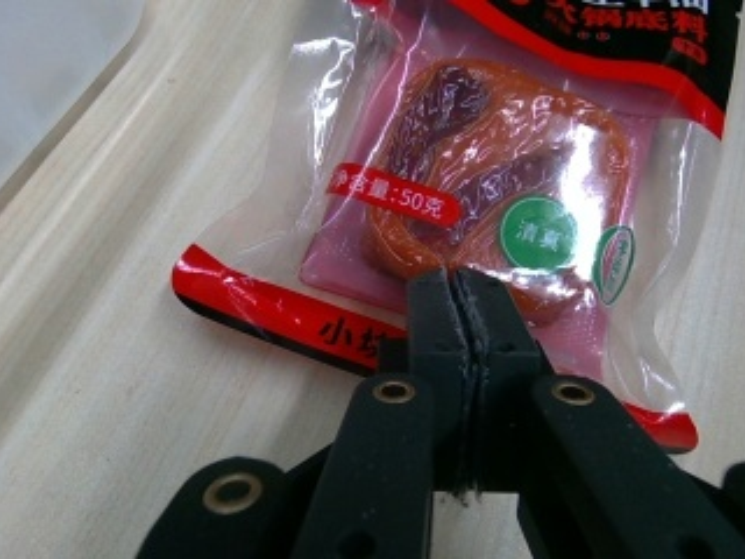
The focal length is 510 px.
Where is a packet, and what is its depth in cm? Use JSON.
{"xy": [459, 159], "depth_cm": 9.5}
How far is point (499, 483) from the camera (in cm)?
7.5
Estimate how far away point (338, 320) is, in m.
0.094
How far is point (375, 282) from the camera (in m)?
0.092
